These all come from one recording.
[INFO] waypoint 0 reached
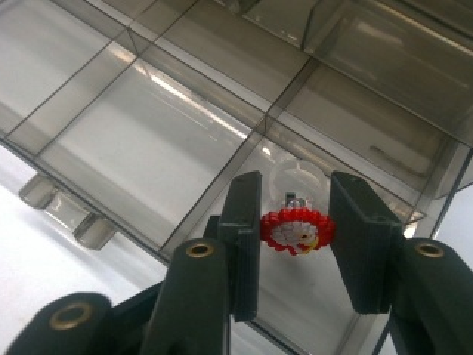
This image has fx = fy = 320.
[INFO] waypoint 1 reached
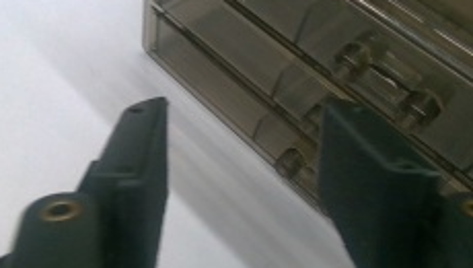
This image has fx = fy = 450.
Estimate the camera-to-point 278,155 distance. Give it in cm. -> Estimated at 21.0 centimetres.
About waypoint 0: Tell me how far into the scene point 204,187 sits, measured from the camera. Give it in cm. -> Approximately 13.6 centimetres.
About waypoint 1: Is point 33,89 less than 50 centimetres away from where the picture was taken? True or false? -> true
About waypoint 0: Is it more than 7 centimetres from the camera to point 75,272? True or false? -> true
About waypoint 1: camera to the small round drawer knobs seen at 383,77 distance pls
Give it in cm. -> That's 14.7 centimetres.
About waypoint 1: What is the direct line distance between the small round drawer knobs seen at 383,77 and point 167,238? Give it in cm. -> That's roughly 10.8 centimetres.
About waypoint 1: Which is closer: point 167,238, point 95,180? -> Point 95,180 is the nearer one.
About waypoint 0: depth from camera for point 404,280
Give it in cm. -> I'd estimate 6.4 centimetres.
